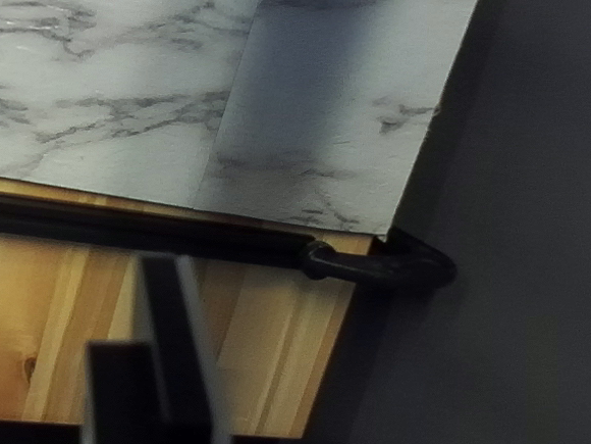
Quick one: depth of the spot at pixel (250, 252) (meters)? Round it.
0.71m
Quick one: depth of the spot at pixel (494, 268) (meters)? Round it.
0.75m
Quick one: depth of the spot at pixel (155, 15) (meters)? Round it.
0.64m
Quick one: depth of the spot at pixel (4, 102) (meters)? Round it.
0.61m
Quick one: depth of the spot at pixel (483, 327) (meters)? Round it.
0.75m
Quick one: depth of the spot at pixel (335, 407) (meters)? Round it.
0.84m
